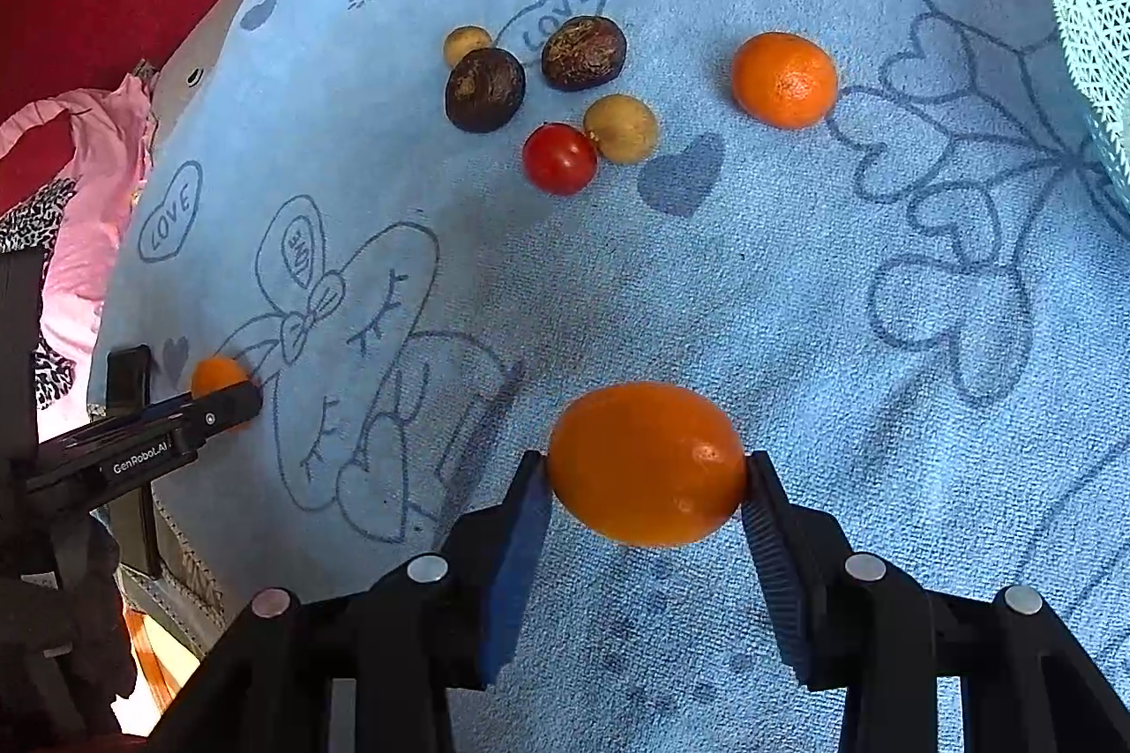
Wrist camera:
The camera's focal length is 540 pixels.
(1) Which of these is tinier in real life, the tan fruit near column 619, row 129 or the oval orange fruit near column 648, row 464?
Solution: tan fruit
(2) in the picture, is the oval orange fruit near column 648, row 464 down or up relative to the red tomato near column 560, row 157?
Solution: down
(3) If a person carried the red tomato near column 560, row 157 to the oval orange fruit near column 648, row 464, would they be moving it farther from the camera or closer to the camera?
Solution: closer
